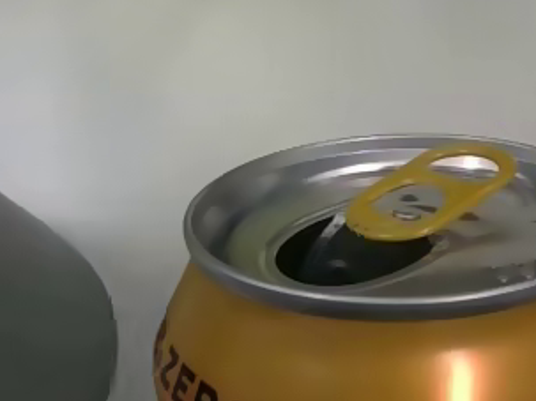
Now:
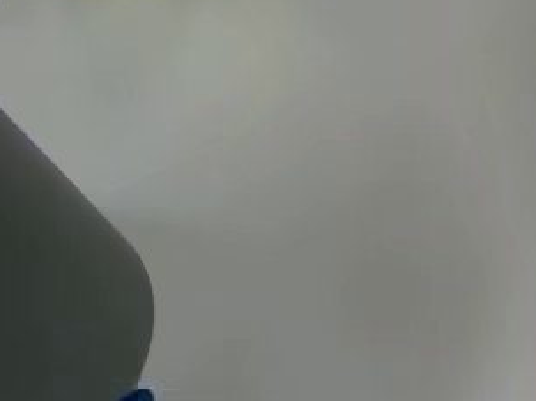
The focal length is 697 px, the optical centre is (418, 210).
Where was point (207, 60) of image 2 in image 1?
[218, 79]
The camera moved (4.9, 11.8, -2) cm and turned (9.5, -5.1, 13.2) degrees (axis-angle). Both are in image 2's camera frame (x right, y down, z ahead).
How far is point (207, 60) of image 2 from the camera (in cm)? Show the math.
Match in image 1: (218, 79)
Lens distortion: small
With the camera's turn undone = (218, 79) rotated by (-9.5, 5.1, -13.2) degrees = (275, 237)
Parallax in y = 237 - 60 = 177 px
Pixels from centre = 237 - 210 = 27 px
Depth = (focal length * move down - pixels from centre * move ahead) / parallax = (697 * 11.8 - 27 * (-2)) / 177 = (8224.6 - (-54)) / 177 = 8278.6 / 177 = 46.8 cm
